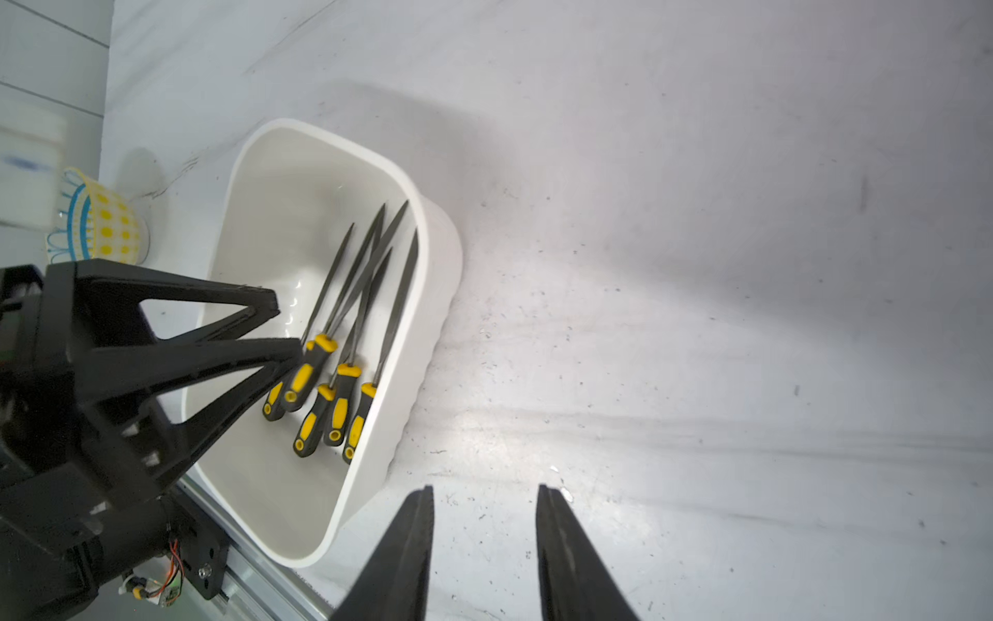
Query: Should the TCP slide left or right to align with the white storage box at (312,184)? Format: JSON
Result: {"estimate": "left"}
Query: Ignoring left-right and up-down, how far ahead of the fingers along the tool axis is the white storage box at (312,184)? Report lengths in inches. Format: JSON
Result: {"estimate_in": 8.4}
